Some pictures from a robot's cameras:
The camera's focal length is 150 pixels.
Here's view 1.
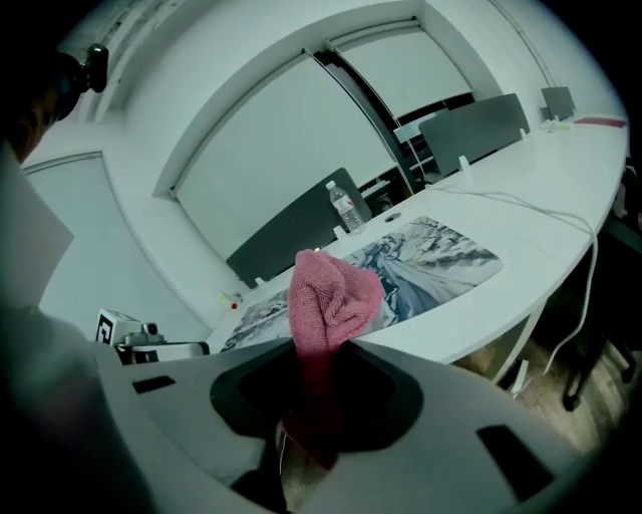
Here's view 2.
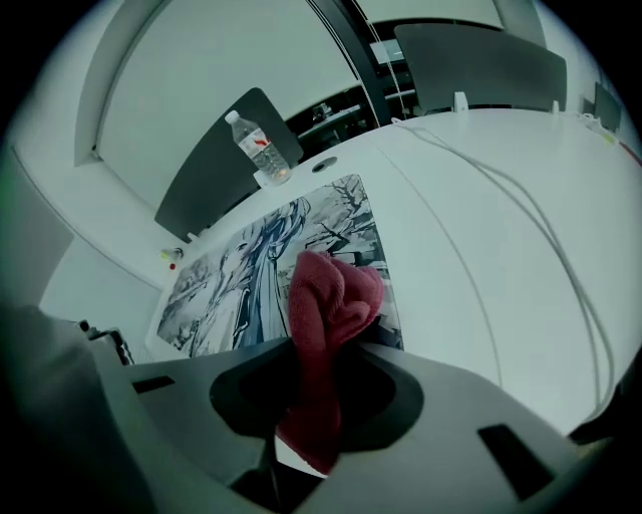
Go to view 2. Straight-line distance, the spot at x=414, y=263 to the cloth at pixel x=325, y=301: 3.2 inches.
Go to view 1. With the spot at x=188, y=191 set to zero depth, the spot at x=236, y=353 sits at -30.0 inches.
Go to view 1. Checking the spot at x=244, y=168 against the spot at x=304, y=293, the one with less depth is the spot at x=304, y=293.
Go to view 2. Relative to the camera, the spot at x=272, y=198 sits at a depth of 14.5 inches.
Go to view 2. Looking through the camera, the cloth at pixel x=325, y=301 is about 3.7 inches away.
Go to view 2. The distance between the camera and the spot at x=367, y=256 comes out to 5.6 inches.
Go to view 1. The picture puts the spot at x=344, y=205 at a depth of 21.1 inches.
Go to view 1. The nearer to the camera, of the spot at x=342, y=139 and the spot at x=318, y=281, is the spot at x=318, y=281.
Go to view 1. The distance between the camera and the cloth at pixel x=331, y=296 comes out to 3.7 inches.
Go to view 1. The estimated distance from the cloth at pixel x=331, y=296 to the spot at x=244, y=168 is 38.0 inches.
